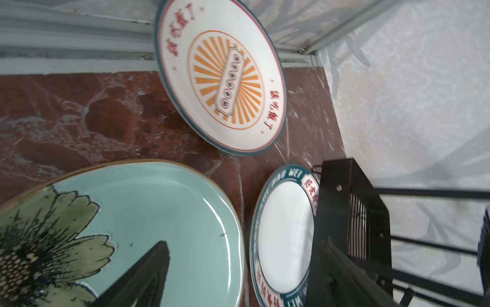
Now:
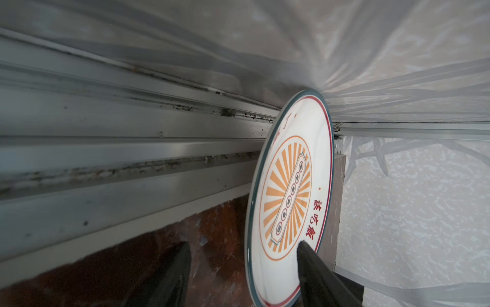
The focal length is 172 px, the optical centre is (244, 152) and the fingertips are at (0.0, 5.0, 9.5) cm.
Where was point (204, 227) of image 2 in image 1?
[138, 82]
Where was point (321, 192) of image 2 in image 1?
[275, 83]
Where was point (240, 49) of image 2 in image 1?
out of view
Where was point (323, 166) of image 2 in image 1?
[268, 60]
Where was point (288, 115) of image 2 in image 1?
[186, 4]
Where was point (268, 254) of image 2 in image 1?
[218, 120]
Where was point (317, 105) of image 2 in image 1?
[229, 2]
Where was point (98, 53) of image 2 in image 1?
out of view
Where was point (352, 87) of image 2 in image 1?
out of view
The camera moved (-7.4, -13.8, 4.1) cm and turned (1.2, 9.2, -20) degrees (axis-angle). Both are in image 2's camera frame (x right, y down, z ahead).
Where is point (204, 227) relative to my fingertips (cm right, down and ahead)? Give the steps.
Same point in image 1: (138, 82)
Lens distortion: small
Without the rotation = (138, 82) rotated by (-1.2, -9.2, 20) degrees = (132, 39)
Disparity in y = 39 - 227 = -188 px
Pixels from centre = 39 - 152 = -113 px
Depth = (focal length · move down - pixels from centre · move ahead) / disparity = (172 · (-13.8) - (-113) · 4.1) / (-188) = (-2373.6 - (-463.3)) / (-188) = -1910.3 / (-188) = 10.2 cm
Right of the camera ≈ -2.3 cm
Down from the camera ≈ 4.1 cm
Offset = (right, down, depth) - fingertips = (-2.3, 4.1, 10.2) - (0.0, 5.0, 9.5) = (-2.3, -0.9, 0.7) cm
Between the fingers? maybe
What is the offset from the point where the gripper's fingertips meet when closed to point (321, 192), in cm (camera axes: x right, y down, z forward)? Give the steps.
Same point in image 1: (275, 83)
Lens distortion: small, but non-square pixels can throw off triangulation
Depth ≈ 25.0 cm
Right of the camera ≈ 11.3 cm
Down from the camera ≈ 5.4 cm
Offset = (right, down, depth) - fingertips = (11.3, 5.4, 25.0) - (0.0, 5.0, 9.5) = (11.3, 0.4, 15.5) cm
Between the fingers? no
